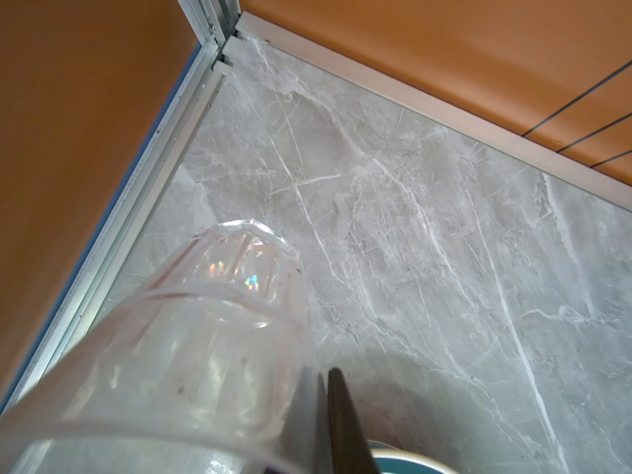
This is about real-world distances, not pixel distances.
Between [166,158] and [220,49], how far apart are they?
122 millimetres

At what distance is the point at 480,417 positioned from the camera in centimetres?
21.3

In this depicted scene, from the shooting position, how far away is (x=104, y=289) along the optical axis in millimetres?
232

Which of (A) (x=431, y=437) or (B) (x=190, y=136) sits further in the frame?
(B) (x=190, y=136)

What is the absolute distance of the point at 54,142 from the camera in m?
0.198

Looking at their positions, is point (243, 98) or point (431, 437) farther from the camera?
point (243, 98)

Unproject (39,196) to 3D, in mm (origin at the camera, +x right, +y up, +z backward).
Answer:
(-207, 29, -203)

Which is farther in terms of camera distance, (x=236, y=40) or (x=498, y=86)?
(x=236, y=40)

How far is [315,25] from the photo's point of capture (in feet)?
0.851

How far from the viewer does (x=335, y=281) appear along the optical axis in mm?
227

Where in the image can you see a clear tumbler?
[197,328]

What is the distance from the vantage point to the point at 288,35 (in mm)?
272

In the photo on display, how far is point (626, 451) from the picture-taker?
20.9 cm

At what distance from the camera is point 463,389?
21.6cm

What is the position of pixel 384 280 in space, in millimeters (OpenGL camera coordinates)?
(58, -35, -226)

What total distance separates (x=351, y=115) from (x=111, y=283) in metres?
0.252

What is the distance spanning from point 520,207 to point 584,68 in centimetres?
10.2

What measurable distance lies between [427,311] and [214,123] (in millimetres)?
245
